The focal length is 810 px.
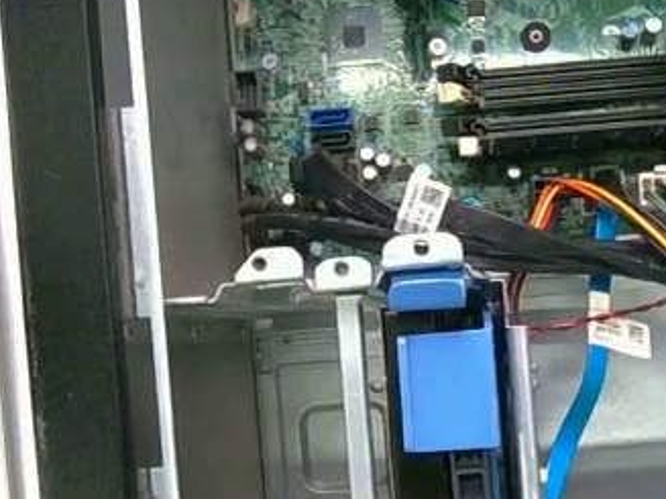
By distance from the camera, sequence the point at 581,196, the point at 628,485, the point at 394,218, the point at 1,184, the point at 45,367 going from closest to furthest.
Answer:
1. the point at 45,367
2. the point at 394,218
3. the point at 581,196
4. the point at 628,485
5. the point at 1,184

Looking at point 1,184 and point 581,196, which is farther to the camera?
point 1,184

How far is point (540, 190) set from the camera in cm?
28.5

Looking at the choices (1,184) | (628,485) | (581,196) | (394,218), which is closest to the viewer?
(394,218)

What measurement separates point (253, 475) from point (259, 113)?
0.141 metres

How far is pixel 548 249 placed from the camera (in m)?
0.250

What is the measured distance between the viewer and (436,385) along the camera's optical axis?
0.574 ft

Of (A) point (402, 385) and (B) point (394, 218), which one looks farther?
(B) point (394, 218)

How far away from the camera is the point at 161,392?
17.6cm

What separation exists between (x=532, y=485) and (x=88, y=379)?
0.100m

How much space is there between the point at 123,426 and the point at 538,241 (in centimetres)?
13.8

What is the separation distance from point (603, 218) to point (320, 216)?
9.7cm

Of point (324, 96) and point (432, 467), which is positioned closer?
point (432, 467)

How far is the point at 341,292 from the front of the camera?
7.23 inches

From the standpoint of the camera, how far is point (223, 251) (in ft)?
0.949

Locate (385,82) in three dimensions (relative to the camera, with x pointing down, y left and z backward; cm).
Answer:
(-6.6, -2.2, -32.8)

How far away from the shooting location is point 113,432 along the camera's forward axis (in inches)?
6.69

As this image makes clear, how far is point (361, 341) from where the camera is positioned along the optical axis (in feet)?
0.599

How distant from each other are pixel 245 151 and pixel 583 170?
0.430 feet

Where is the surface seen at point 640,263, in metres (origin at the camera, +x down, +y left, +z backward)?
(0.004, -0.101, -0.256)

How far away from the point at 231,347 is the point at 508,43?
15.9 cm

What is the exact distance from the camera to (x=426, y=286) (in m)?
0.173

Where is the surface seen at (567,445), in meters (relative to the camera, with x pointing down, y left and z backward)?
(0.065, -0.077, -0.256)
